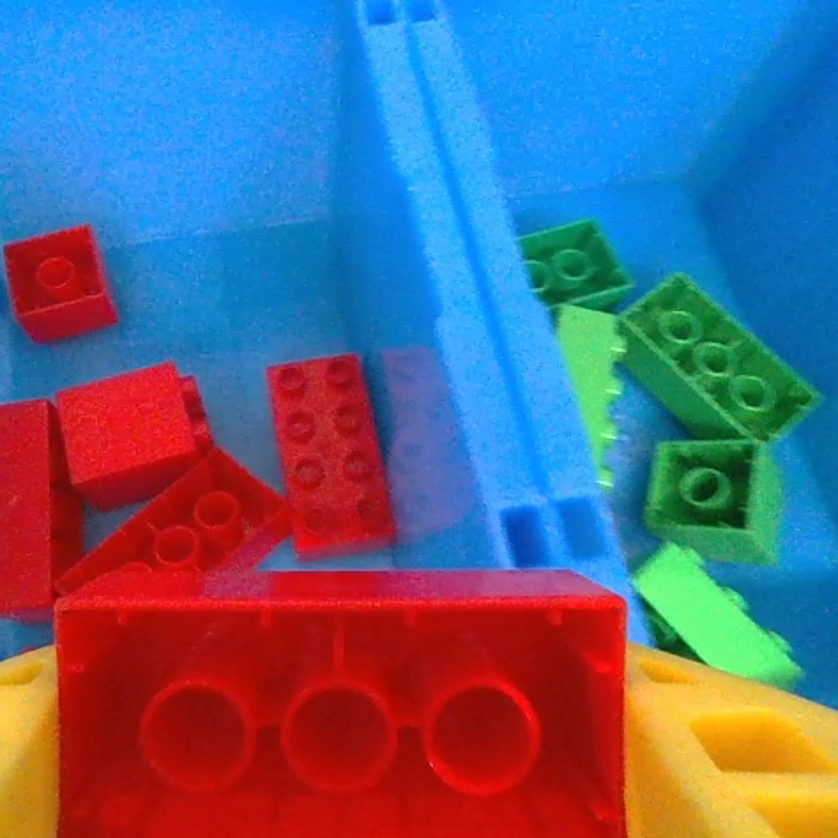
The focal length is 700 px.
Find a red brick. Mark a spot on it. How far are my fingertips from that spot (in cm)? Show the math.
Where the fingertips would meet: pixel (334, 686), depth ≈ 9.3 cm
Red brick: pixel (340, 708), depth ≈ 7.6 cm
Ahead = object depth - fingertip depth = 7.6 - 9.3 = -1.7 cm
Right of the fingertips ≈ 0.0 cm
Down from the fingertips ≈ -0.4 cm
Distance = √(ahead² + right² + down²) = √((-1.7)² + 0.0² + (-0.4)²) = 1.7 cm
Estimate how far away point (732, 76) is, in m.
0.24
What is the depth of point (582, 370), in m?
0.22
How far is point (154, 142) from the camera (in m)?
0.23
